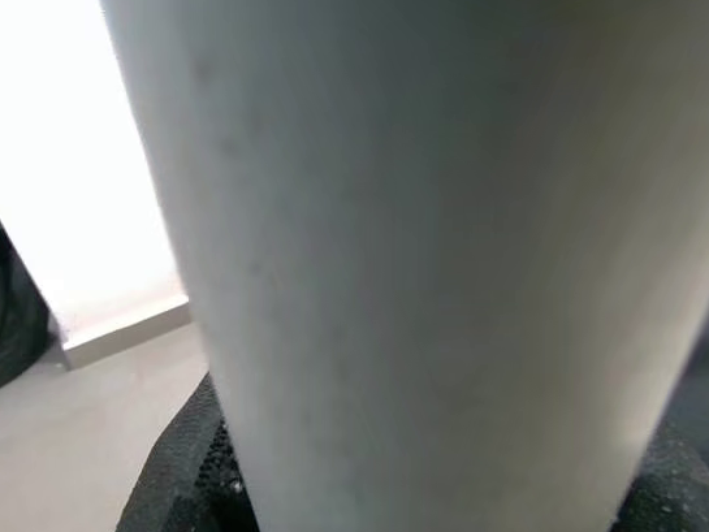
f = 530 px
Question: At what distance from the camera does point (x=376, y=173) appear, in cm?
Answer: The z-distance from the camera to point (x=376, y=173) is 4.1 cm.

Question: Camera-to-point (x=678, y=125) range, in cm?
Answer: The depth of point (x=678, y=125) is 4.1 cm.

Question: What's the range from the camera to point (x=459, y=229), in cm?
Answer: Seen from the camera, point (x=459, y=229) lies at a depth of 4.3 cm.

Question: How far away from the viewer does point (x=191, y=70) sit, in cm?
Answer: The camera is separated from point (x=191, y=70) by 4.2 cm.

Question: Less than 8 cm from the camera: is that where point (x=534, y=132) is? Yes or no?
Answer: yes

